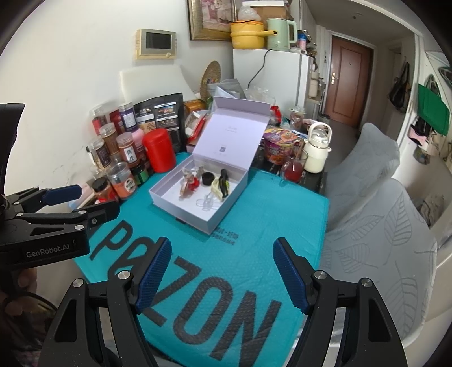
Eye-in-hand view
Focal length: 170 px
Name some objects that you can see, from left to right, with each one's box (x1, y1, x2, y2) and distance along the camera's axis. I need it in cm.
teal padded mailer: [76, 169, 328, 367], 32.6 cm
spice jar: [88, 138, 111, 170], 45.6 cm
spice jar: [91, 105, 107, 136], 48.1 cm
spice jar: [99, 123, 119, 155], 47.2 cm
spice jar: [107, 162, 137, 200], 50.2 cm
spice jar: [110, 110, 125, 135], 56.1 cm
spice jar: [117, 132, 139, 168], 51.0 cm
spice jar: [119, 102, 138, 131], 51.2 cm
spice jar: [131, 161, 149, 186], 59.0 cm
red canister: [143, 128, 176, 173], 56.8 cm
white gift box: [149, 97, 270, 234], 58.2 cm
white refrigerator: [233, 49, 313, 117], 85.6 cm
glass cup: [281, 150, 308, 183], 54.1 cm

